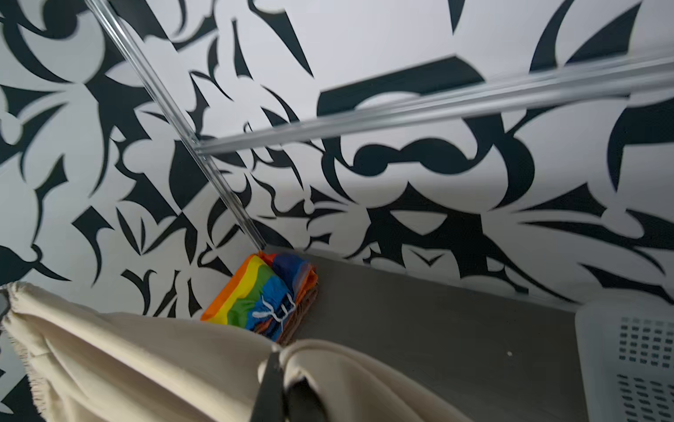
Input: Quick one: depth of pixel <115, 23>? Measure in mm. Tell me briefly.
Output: Relative to the camera, pixel <115, 23> sits at a depth of 605 mm.
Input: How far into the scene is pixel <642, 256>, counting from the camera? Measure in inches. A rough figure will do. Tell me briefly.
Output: Looking through the camera, pixel <642, 256> is about 20 in away.
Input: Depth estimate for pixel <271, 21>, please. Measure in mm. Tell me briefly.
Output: Pixel <271, 21> sits 473 mm from the camera.
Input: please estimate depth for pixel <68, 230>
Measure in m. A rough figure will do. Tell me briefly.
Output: The estimated depth of pixel <68, 230> from the camera is 0.59 m.
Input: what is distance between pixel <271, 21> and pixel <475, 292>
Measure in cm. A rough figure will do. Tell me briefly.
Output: Between pixel <271, 21> and pixel <475, 292>, the distance is 63 cm.
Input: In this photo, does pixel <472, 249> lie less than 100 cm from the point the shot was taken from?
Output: Yes.
